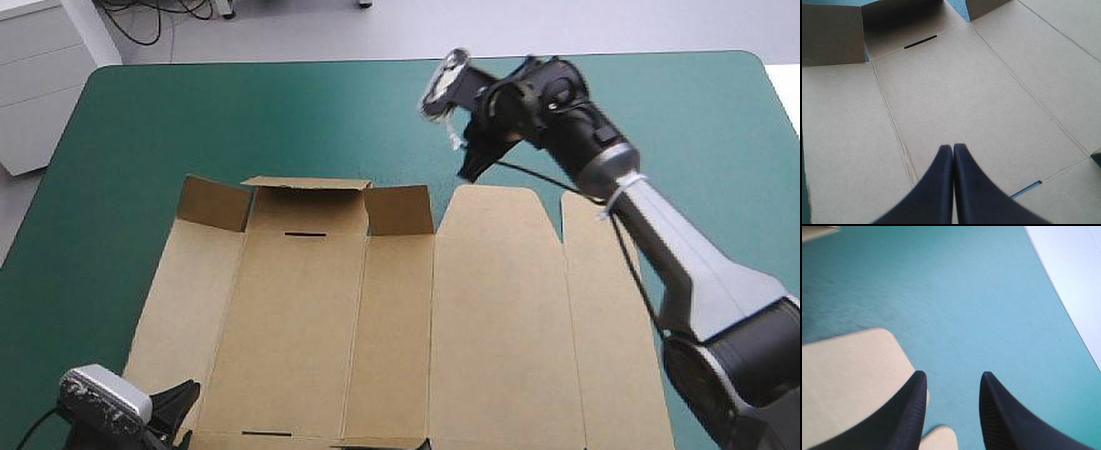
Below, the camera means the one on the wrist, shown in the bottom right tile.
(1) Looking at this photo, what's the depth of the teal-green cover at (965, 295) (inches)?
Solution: 13.3 inches
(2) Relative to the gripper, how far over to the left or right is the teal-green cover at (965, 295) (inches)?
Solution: right: 0.8 inches
